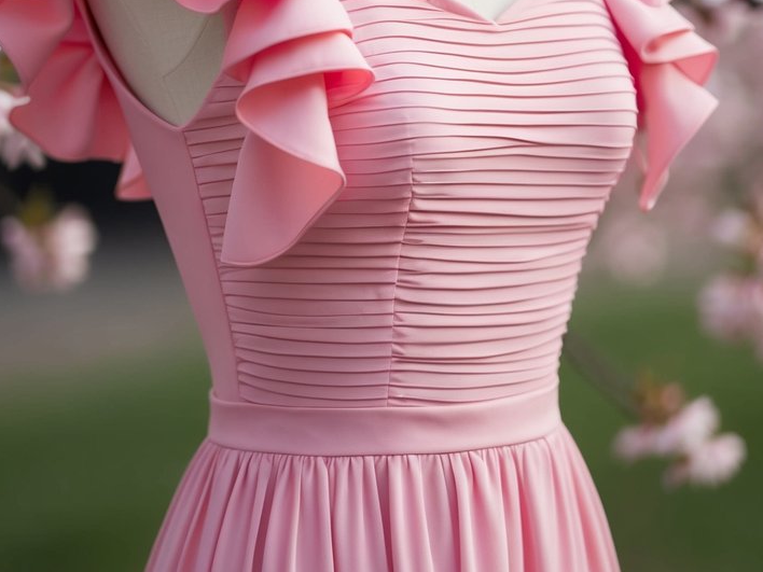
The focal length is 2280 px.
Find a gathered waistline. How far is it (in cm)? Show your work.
Location: (383, 427)
Edges: (207, 434), (558, 421)
Span in pixels = √((558 − 207)² + (434 − 421)²) = 351 px
Real span ≈ 23.5 cm
Depth = focal length × real span / span in pixels = 2280 × 23.5 / 351 = 152.6 cm
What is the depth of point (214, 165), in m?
1.518
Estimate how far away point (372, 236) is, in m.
1.485
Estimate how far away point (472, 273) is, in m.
1.525
